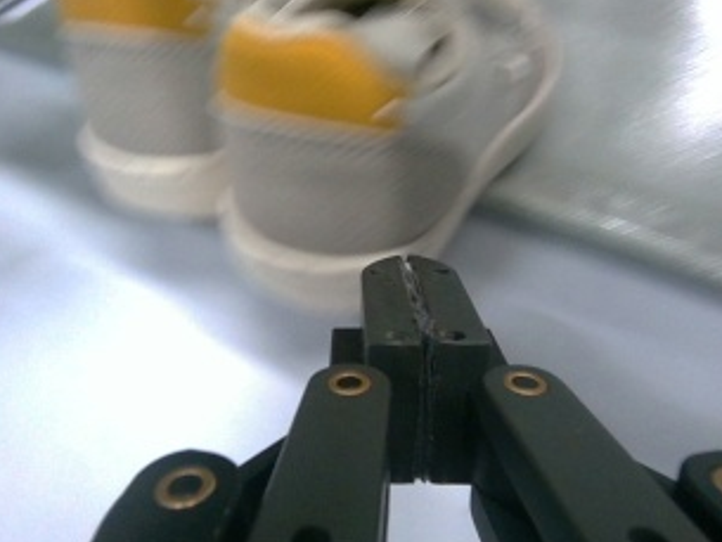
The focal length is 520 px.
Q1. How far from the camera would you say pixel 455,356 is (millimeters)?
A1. 74 mm

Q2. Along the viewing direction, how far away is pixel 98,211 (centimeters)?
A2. 19.7 cm

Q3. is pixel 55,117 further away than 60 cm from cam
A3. No

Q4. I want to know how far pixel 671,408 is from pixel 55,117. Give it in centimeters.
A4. 26.5 cm

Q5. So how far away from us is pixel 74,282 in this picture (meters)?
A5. 0.179 m

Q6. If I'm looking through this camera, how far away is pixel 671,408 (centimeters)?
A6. 13.5 cm

